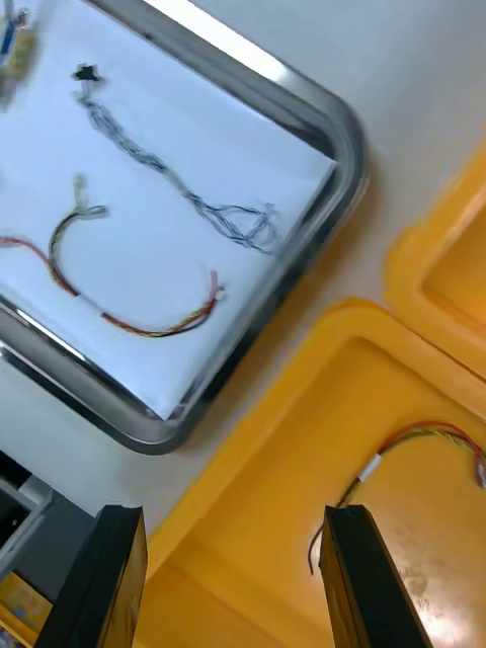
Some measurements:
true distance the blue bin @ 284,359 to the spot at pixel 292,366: not visible
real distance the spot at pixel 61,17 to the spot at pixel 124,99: 0.06 meters
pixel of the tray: 339,132
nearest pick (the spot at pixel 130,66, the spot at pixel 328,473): the spot at pixel 130,66
